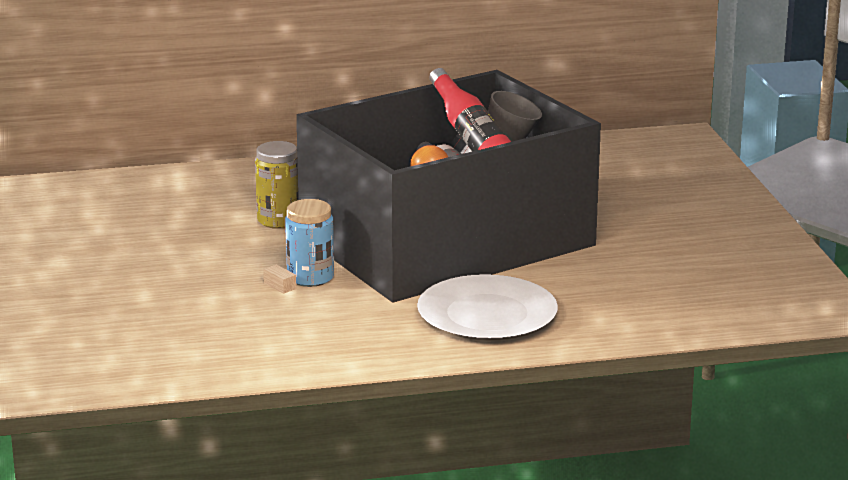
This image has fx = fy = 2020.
1. how far away is the bottle at pixel column 467, row 114 from the camera in this shot
Close to 3.29 metres.
2. What distance separates the cup at pixel column 513, row 114 from the camera?
About 3.34 metres from the camera.
3. Give me the depth of the spot at pixel column 405, row 116.
Its depth is about 3.43 metres.
4. What's the camera's distance to the spot at pixel column 379, row 166?
The camera is 3.12 metres from the spot at pixel column 379, row 166.
